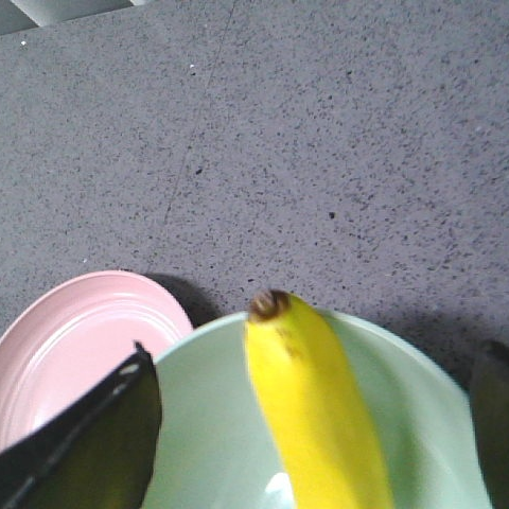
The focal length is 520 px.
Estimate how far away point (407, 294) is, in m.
0.309
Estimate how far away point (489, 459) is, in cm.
10.3
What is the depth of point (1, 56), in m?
0.650
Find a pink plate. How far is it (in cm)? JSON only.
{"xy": [70, 338], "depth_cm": 39.0}
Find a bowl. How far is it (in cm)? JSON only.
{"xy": [216, 455], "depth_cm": 26.7}
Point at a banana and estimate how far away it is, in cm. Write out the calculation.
Location: (303, 382)
Edges: (266, 421), (358, 388)
Apparent size = sqrt((358 - 266)**2 + (421 - 388)**2) = 98 px
Real size ~ 3.6 cm
Distance = focal length * real size / apparent size = 520 * 3.6 / 98 = 19.1 cm
